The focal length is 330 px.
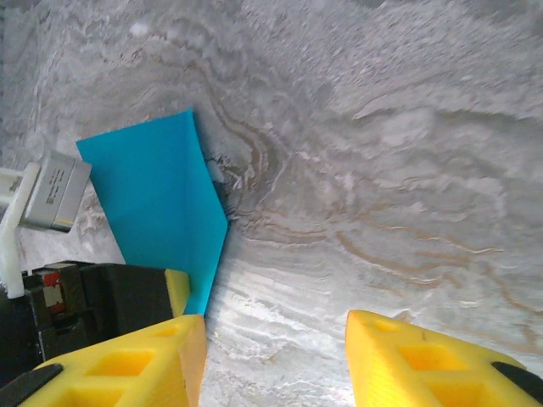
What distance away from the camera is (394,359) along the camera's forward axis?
0.212 ft

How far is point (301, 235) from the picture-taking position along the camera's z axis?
0.19 metres

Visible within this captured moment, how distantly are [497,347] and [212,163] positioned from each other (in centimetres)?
19.0

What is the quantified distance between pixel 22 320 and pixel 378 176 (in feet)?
0.61

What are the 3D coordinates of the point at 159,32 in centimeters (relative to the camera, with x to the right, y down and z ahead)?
(-9.9, -14.9, 28.6)

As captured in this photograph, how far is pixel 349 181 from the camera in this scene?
171 mm

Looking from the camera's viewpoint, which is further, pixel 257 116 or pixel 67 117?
pixel 67 117

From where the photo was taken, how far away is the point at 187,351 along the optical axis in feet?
0.26

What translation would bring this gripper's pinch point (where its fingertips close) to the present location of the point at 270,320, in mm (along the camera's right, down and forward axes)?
(-3, 34, 105)

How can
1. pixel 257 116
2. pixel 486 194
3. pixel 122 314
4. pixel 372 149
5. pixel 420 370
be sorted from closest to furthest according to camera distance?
pixel 420 370 → pixel 486 194 → pixel 372 149 → pixel 122 314 → pixel 257 116

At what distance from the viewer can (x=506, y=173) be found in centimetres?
13.0

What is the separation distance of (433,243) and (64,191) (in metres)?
0.20

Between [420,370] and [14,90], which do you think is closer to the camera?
[420,370]

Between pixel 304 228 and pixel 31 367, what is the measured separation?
0.497 feet

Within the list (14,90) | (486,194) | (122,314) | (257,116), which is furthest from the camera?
(14,90)

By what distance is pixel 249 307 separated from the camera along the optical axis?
20.9cm

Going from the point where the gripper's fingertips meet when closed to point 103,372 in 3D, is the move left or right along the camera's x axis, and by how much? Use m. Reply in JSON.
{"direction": "left", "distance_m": 0.036}

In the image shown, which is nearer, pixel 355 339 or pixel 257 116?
pixel 355 339

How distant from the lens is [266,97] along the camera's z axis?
0.681 feet

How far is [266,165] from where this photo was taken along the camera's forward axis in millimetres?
205

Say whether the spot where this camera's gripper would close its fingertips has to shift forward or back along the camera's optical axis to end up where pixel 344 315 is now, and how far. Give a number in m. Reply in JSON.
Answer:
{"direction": "forward", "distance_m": 0.076}

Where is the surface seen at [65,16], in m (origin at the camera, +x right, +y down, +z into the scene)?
(-0.265, -0.240, 0.420)

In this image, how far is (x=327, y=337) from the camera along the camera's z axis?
0.573 ft

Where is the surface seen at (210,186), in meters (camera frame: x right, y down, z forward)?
(-0.043, -0.012, 0.233)

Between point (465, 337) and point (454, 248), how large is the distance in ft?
0.12

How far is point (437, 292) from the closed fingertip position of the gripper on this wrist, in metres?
0.09

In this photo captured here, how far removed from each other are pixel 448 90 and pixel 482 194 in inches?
1.89
